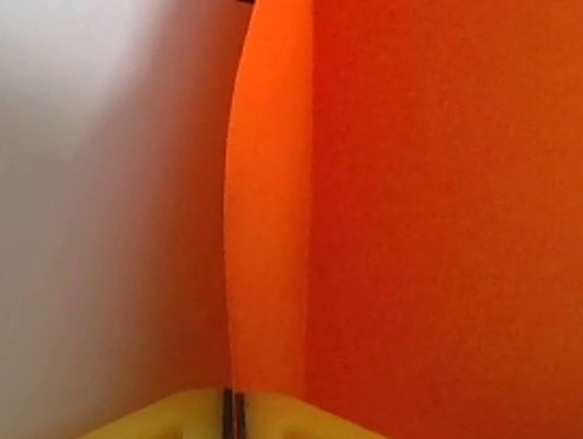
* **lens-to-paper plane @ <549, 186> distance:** 0.108 m
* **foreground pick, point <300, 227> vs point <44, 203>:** Point <44, 203>
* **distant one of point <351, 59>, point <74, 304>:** Point <351, 59>
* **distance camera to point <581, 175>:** 0.107 m
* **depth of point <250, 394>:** 0.092 m
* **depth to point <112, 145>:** 0.091 m
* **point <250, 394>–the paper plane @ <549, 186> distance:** 0.045 m
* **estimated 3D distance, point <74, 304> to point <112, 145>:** 0.017 m
